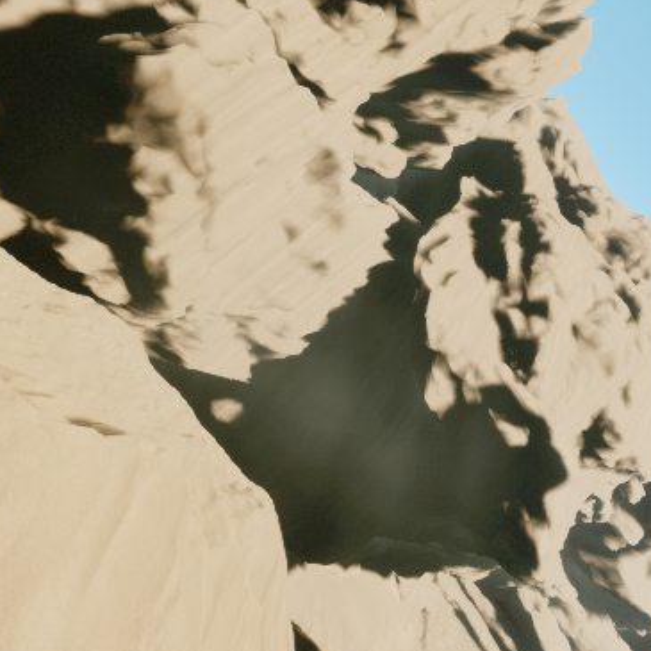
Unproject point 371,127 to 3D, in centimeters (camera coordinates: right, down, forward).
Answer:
(374, -1571, 4336)

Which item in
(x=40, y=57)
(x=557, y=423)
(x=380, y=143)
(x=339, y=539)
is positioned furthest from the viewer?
(x=380, y=143)

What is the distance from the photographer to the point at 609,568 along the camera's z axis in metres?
72.9

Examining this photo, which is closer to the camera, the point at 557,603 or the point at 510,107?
the point at 510,107

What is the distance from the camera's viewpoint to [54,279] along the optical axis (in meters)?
30.0

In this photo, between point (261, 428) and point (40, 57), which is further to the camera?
point (261, 428)

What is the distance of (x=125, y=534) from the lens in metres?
6.05

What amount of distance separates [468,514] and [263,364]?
1481 cm

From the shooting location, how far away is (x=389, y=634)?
50873mm

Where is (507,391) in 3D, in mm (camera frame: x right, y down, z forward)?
(11463, 4004, 35062)

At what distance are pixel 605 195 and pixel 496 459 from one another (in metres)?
35.0

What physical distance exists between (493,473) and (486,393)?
4.70 m

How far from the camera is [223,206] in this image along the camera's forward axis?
28552 mm

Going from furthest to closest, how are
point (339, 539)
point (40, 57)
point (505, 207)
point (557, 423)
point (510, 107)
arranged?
point (505, 207) → point (510, 107) → point (339, 539) → point (557, 423) → point (40, 57)

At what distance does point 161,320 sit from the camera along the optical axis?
1264 inches

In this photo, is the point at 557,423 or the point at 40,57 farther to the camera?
the point at 557,423

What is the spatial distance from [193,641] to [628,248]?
52.5m

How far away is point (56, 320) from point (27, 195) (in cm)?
1521

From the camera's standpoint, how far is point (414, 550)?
49.9 m

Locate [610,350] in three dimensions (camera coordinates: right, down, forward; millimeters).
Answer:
(20960, 1815, 39682)

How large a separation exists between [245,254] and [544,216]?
27.5 meters

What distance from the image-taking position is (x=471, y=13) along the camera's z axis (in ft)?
104

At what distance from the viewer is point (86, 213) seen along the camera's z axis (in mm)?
28701
